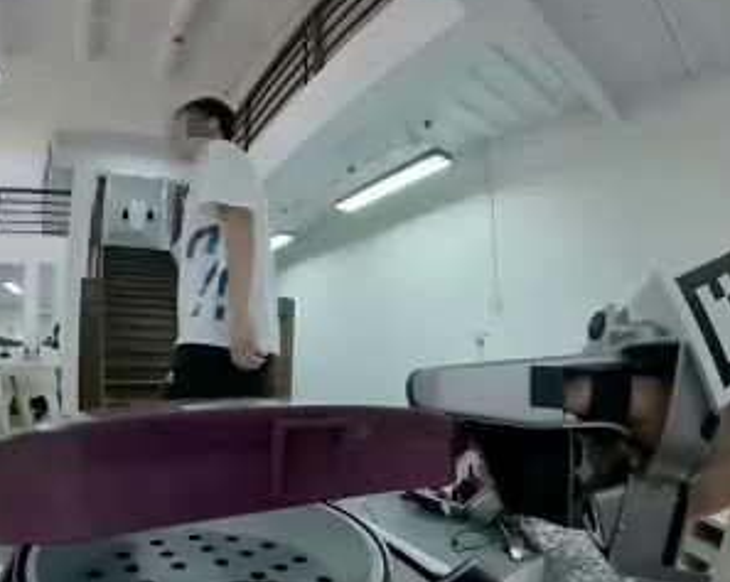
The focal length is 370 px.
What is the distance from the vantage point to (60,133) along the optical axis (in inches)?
210.81

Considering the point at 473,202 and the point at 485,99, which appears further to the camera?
the point at 473,202

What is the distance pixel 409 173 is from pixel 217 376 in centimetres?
239.2

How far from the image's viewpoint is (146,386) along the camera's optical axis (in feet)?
8.970

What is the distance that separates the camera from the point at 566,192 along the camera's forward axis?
2.680 metres

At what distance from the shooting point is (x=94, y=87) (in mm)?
5642

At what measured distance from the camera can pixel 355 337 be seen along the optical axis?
13.400 feet

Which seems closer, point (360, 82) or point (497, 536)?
point (497, 536)

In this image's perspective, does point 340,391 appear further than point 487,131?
Yes

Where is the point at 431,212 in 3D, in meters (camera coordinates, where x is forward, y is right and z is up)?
(3.570, 0.600, 0.709)

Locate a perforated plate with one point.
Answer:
(178, 566)

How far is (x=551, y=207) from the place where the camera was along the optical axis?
108.10 inches

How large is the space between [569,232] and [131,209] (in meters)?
7.735

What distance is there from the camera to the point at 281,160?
301.8 centimetres

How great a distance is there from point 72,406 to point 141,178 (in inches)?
272.90

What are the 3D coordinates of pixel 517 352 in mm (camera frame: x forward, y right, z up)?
(2757, 1117, -401)

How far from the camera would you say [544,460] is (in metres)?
0.205

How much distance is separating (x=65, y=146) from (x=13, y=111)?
1153mm
